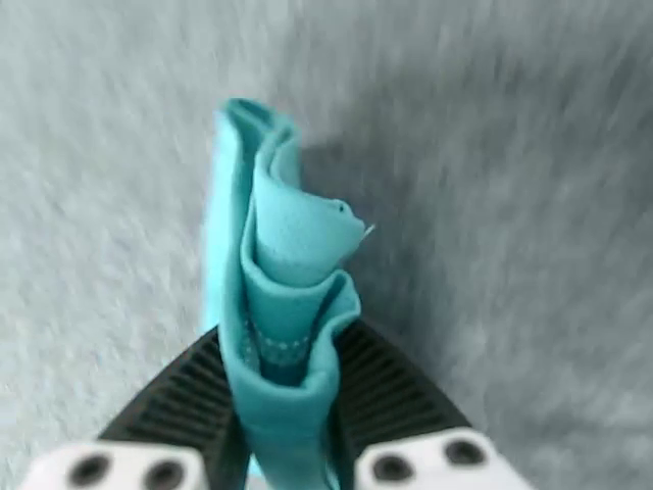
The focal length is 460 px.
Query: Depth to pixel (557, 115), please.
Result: About 17.0 centimeters
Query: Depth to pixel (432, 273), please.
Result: About 20.0 centimeters
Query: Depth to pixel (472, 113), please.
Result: About 18.5 centimeters
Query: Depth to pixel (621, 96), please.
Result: About 16.0 centimeters
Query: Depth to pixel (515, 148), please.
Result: About 17.8 centimeters
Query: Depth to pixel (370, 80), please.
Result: About 20.4 centimeters
